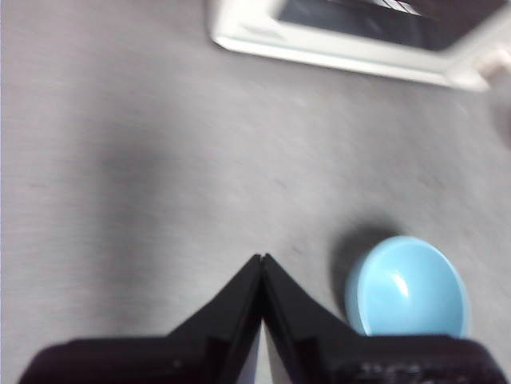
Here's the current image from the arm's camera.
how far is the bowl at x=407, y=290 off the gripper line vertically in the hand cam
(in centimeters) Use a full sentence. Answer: On the wrist cam picture, the bowl is away from where the fingers aim, vertically, by 16.3 centimetres down.
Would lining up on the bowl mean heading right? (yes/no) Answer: yes
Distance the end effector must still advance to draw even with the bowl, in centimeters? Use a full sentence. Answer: The fingertips would draw even with the bowl after a forward move of 22.3 centimetres.
